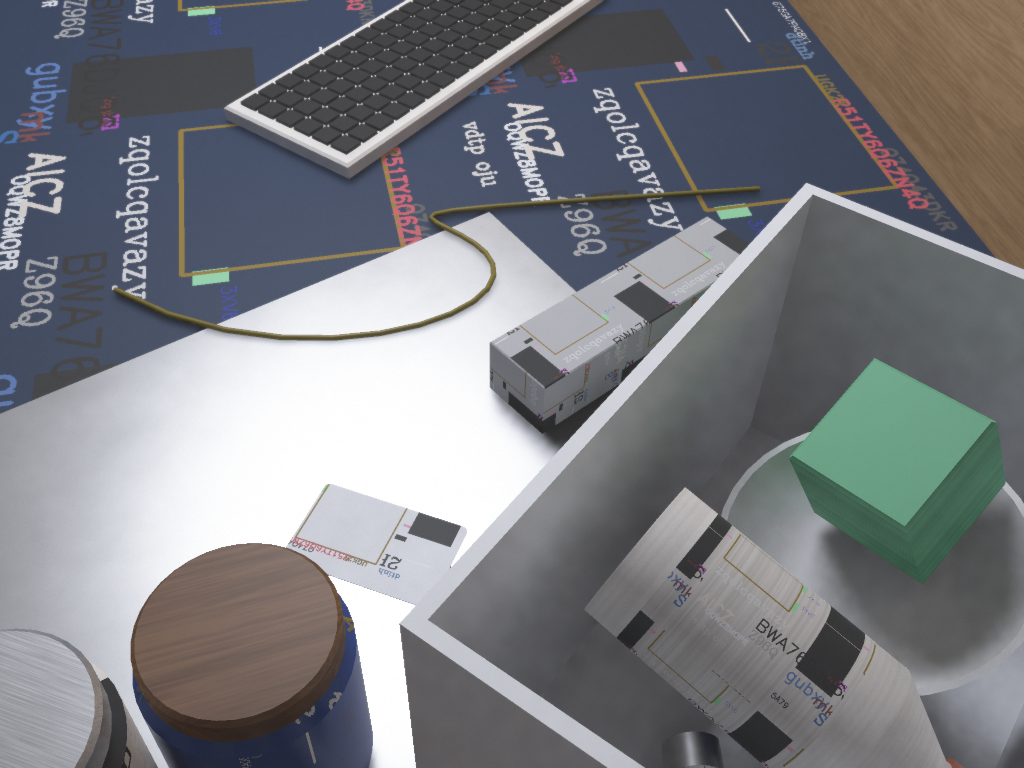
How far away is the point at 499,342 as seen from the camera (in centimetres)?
62.2

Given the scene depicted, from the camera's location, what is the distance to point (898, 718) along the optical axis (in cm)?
34.9

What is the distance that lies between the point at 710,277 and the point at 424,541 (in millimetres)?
245

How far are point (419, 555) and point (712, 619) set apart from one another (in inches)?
9.40

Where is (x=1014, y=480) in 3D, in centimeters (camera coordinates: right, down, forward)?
(25.1, 4.8, 53.6)

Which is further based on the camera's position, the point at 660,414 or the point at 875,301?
the point at 875,301

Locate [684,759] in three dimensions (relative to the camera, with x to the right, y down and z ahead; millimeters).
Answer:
(75, 163, 464)

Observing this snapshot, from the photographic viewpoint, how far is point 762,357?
57.5 cm

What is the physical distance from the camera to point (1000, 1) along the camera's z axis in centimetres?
89.3

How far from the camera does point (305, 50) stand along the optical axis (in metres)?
0.923

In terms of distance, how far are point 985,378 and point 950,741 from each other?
6.71 inches

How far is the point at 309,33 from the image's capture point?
3.095ft

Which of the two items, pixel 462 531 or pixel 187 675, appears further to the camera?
pixel 462 531

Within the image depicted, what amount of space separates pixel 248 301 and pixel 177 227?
0.099 meters

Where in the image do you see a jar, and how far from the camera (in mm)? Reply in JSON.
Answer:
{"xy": [251, 664], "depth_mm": 401}

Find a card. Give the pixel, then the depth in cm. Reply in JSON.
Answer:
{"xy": [377, 543], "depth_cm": 57.1}

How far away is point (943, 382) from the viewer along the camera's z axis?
52.6cm

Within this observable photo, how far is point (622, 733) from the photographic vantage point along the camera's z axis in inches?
19.58

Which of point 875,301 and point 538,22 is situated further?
point 538,22
